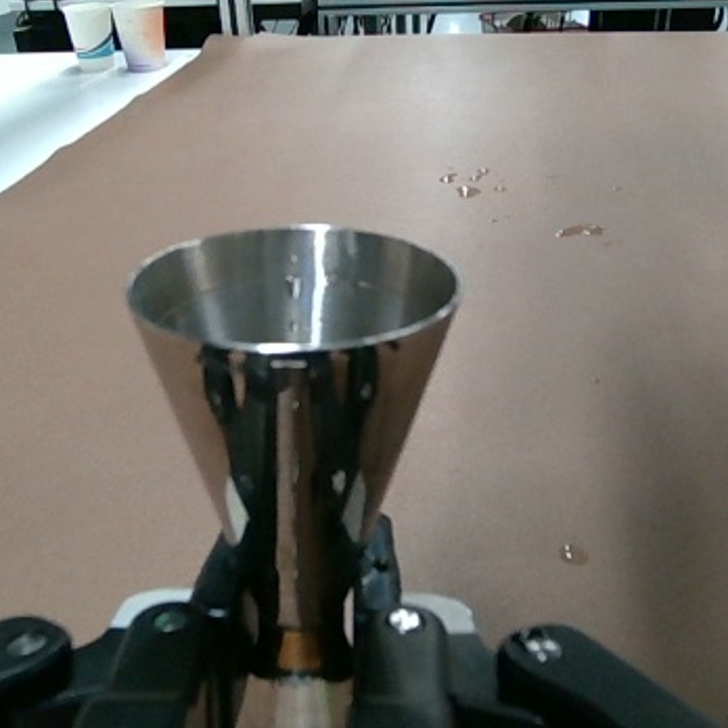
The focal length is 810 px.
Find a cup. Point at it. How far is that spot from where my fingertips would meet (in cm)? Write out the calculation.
Where the fingertips would meet: pixel (307, 589), depth ≈ 16.4 cm
Cup: pixel (139, 21), depth ≈ 109.9 cm
Ahead = object depth − fingertip depth = 109.9 − 16.4 = 93.5 cm
Right of the fingertips ≈ -28.7 cm
Down from the fingertips ≈ -41.7 cm
Straight-line distance = √(ahead² + right² + down²) = √(93.5² + (-28.7)² + (-41.7)²) = 106.3 cm
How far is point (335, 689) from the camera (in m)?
0.13
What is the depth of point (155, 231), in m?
0.59
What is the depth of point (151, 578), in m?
0.30
